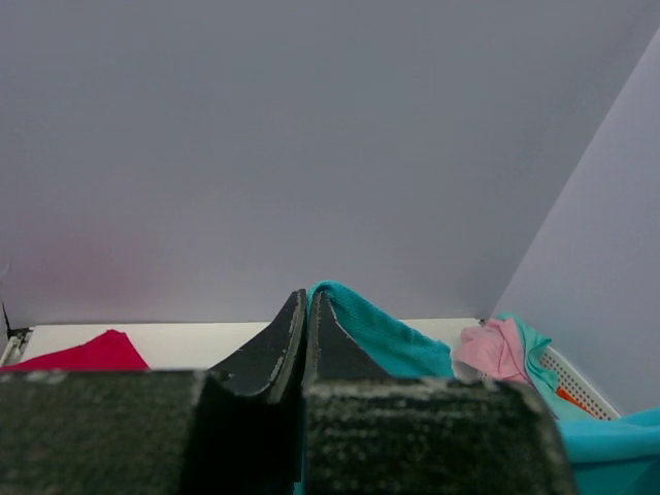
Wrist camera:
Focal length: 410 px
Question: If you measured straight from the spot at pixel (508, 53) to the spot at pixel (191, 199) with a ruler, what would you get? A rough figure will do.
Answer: 25 in

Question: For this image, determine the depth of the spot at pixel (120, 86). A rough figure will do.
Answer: 23 in

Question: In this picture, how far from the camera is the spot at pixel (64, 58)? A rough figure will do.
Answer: 22 in

